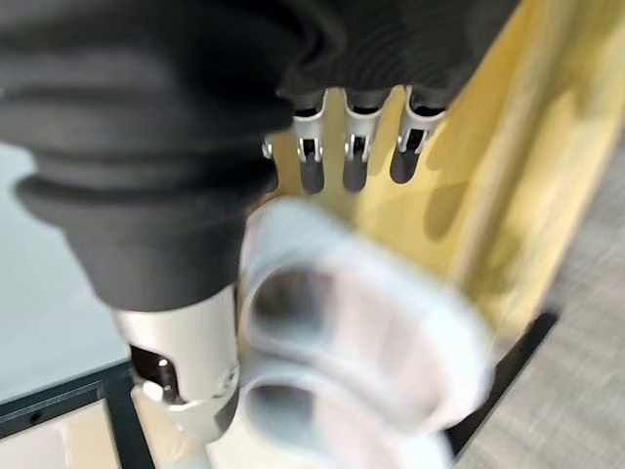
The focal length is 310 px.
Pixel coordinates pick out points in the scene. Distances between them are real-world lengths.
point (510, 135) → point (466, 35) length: 5.8 inches
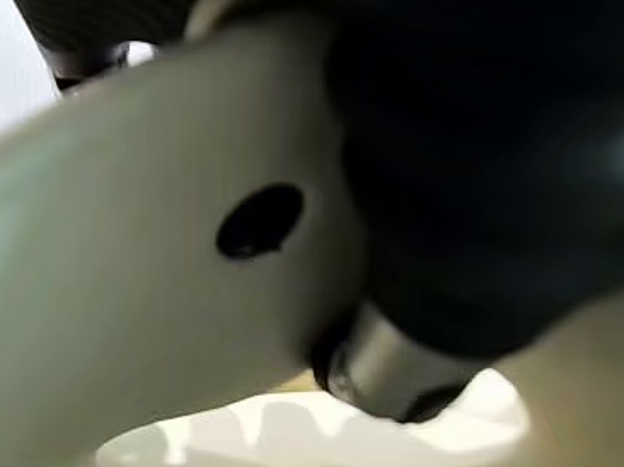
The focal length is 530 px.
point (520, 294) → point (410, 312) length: 0.6 inches
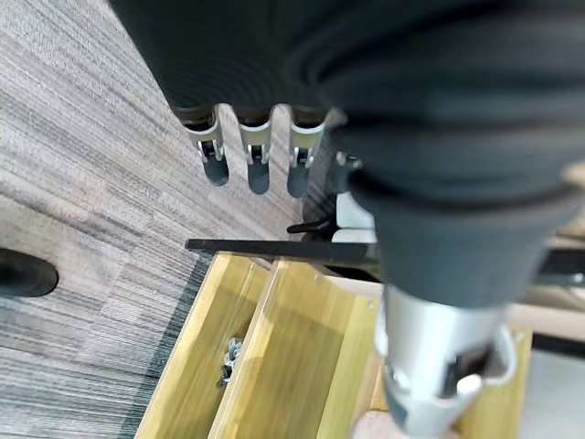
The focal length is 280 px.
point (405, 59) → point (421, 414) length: 3.9 inches
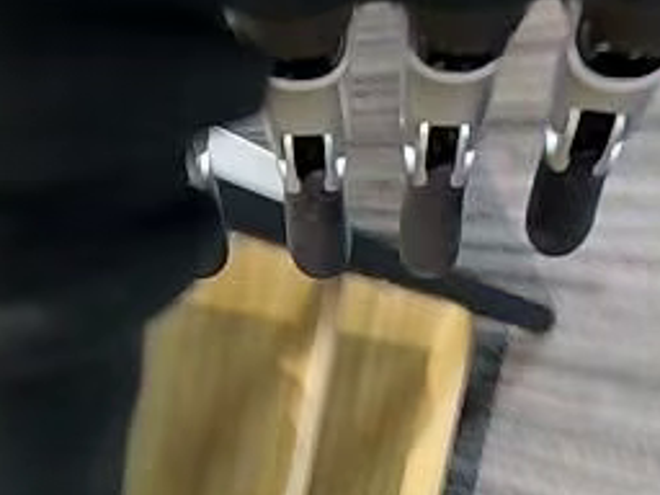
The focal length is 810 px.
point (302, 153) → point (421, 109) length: 0.9 inches
